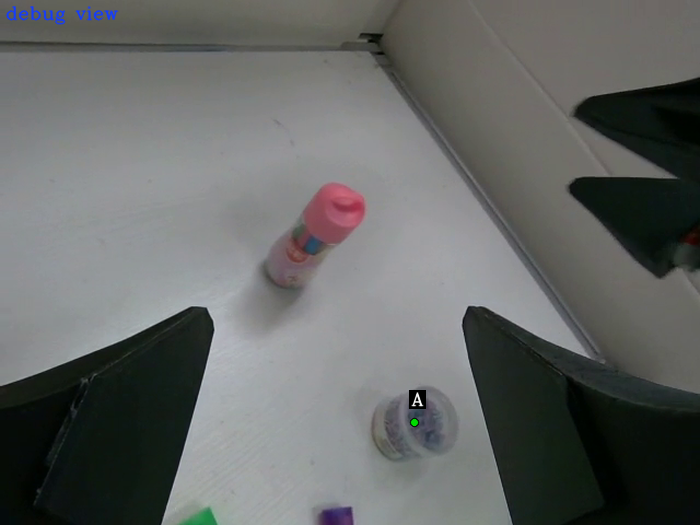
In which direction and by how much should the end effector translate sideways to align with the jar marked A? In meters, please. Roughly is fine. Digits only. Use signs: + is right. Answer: 0.06
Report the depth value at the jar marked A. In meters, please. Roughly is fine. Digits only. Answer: 0.36
